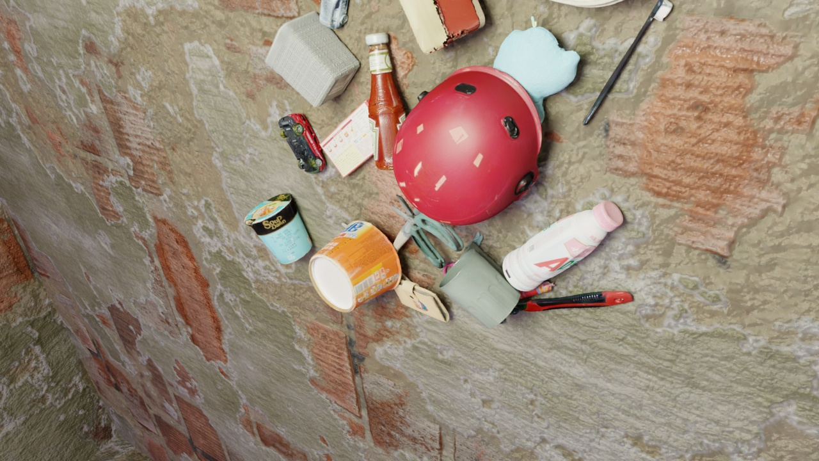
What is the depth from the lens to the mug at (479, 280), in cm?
94.5
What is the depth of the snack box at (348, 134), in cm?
101.9
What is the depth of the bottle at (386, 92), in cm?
91.4
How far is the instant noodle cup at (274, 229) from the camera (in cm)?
122.3
